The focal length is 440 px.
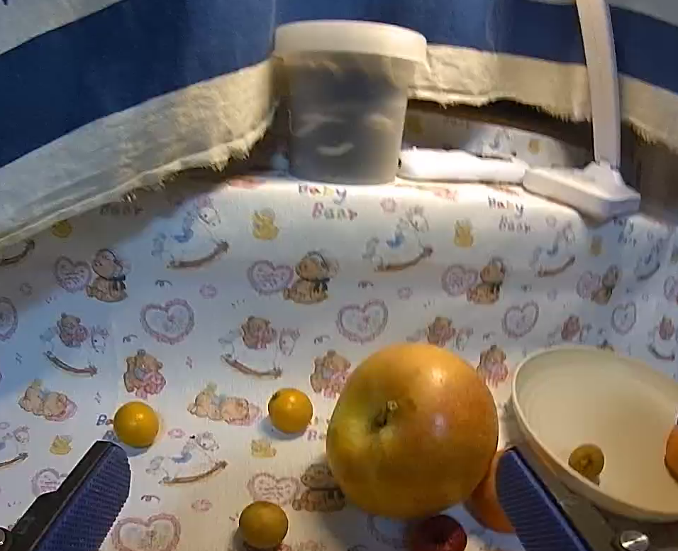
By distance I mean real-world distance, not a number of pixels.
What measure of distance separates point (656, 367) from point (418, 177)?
0.308m

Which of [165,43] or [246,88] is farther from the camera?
[246,88]

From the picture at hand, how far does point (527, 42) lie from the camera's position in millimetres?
358

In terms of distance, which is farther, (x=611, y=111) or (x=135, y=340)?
(x=611, y=111)

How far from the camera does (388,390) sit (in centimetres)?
18.6

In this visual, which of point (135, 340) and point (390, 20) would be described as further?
point (390, 20)

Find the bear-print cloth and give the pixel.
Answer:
(240, 286)

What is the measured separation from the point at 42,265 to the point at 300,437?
0.674 feet

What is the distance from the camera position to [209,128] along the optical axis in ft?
0.727

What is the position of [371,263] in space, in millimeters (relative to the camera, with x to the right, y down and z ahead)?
(21, -8, 283)

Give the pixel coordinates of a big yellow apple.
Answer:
[410, 430]

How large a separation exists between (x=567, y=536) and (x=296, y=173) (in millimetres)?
269

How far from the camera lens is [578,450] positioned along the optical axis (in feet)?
0.739

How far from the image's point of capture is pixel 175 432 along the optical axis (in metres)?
0.249

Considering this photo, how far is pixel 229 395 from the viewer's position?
283 millimetres

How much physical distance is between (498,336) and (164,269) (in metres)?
0.253

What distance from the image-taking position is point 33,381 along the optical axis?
251 millimetres

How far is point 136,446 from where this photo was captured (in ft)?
0.744

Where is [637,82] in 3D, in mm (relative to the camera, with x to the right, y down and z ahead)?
(262, -175, 288)
